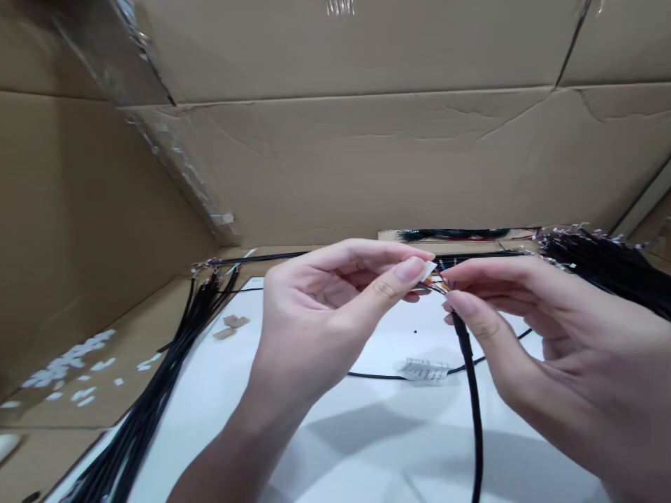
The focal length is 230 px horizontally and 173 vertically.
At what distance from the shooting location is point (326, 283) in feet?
0.412

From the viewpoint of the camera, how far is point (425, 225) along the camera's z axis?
60.8 centimetres

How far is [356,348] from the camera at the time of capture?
9.2 cm

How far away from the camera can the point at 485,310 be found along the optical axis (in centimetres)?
9.1

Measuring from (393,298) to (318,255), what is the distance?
46mm

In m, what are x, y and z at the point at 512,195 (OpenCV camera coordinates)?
(0.445, -0.191, 0.491)

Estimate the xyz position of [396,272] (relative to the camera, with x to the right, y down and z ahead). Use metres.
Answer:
(0.030, 0.014, 0.106)

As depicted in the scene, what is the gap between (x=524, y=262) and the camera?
0.261 feet

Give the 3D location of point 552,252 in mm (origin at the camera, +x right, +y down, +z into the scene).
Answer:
(558, 5, 484)

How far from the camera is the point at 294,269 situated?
0.373 feet

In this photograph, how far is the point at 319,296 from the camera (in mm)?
130

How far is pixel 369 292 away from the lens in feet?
0.337

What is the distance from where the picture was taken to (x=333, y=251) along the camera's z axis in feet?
0.382
